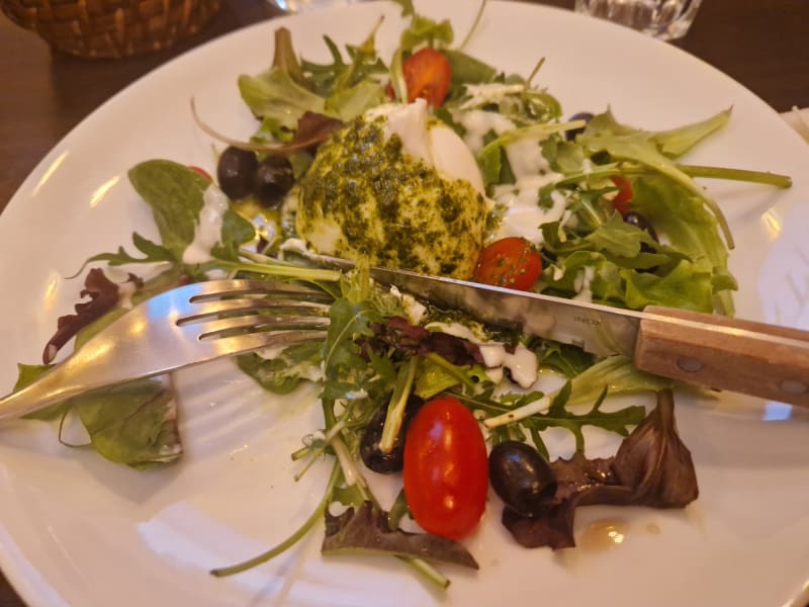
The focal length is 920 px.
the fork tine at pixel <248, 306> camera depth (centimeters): 28.5
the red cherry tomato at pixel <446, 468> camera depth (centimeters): 25.1
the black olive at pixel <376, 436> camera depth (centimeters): 26.7
